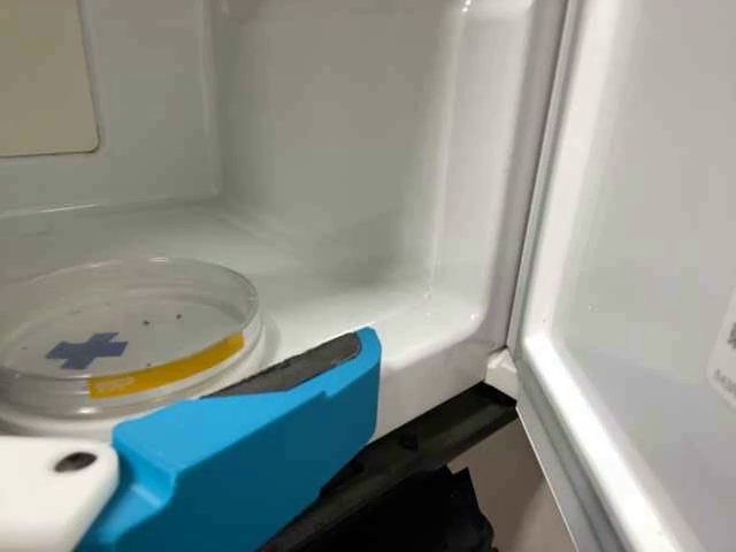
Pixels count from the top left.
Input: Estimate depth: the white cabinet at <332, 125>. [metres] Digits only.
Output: 0.285
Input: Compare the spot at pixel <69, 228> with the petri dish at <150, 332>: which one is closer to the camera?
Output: petri dish at <150, 332>
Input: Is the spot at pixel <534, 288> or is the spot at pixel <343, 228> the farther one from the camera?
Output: spot at pixel <343, 228>
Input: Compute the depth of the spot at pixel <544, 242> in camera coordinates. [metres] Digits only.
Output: 0.197
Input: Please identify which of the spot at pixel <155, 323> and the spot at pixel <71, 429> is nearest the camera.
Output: spot at pixel <71, 429>
